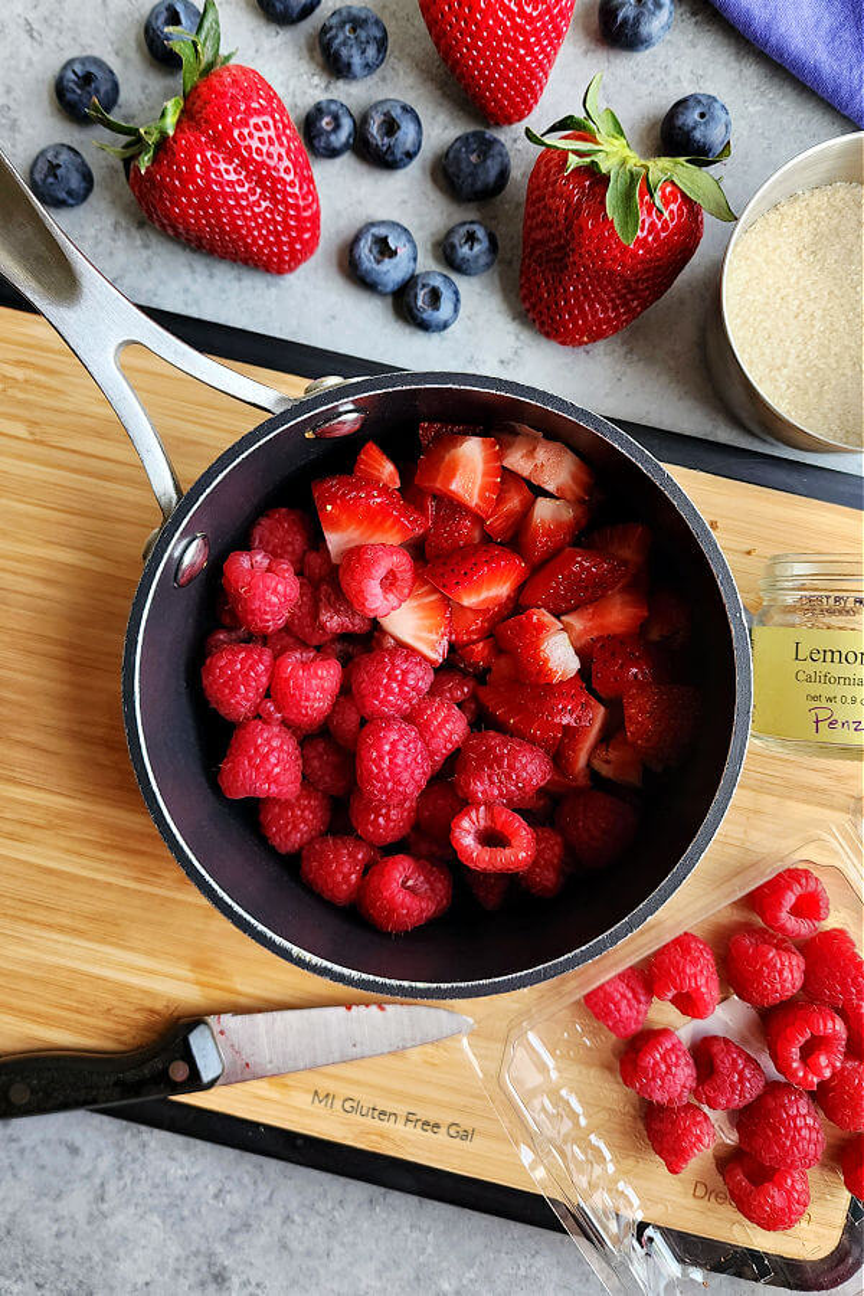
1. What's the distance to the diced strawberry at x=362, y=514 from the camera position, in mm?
371
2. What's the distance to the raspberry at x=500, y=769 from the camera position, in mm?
368
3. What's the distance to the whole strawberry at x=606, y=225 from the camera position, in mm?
408
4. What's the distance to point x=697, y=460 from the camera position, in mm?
435
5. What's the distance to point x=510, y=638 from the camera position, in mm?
381
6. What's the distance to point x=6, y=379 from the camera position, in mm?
418
